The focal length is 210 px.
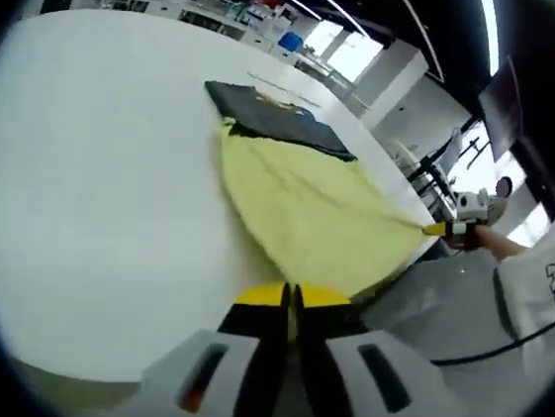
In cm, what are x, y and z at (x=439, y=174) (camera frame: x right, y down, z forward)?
(78.0, -15.0, 77.4)

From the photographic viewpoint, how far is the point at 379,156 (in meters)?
0.726

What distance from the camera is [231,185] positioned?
206 millimetres

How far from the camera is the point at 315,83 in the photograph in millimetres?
1041

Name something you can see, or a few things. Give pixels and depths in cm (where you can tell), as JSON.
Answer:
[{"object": "big white table", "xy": [92, 160]}, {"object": "dark blue template", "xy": [275, 117], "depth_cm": 35.9}]

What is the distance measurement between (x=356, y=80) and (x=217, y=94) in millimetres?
5864

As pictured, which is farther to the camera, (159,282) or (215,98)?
(215,98)

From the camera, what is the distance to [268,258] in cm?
18.6

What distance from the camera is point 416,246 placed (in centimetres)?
31.8

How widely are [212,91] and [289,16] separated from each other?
583.0cm

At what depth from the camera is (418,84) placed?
12.481ft

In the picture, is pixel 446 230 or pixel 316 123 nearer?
pixel 446 230

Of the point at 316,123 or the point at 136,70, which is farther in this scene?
the point at 316,123

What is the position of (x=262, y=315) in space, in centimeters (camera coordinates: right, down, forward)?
(-0.7, 4.9, 8.6)

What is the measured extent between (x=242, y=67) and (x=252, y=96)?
23.9 cm

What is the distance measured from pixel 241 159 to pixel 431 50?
480.0 cm

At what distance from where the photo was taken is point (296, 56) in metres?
2.169

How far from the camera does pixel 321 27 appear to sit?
518.2 centimetres
